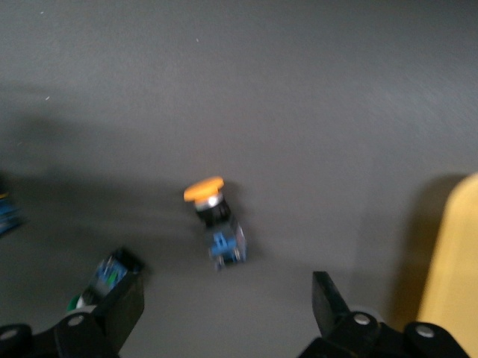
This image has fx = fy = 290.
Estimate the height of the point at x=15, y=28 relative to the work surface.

Around 0.0 centimetres

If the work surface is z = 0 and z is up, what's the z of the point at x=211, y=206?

Around 3.1 centimetres

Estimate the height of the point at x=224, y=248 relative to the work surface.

Around 3.1 centimetres

